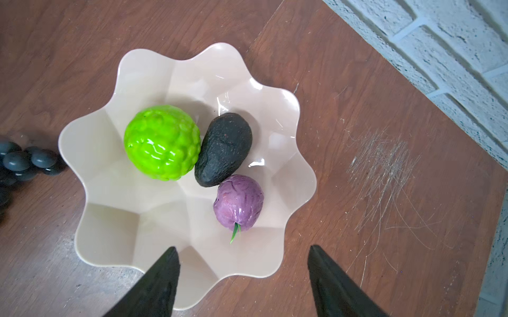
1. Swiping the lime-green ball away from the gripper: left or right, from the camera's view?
left
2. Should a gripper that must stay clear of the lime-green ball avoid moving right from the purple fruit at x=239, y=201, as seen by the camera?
no
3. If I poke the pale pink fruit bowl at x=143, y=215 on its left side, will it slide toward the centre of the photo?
yes
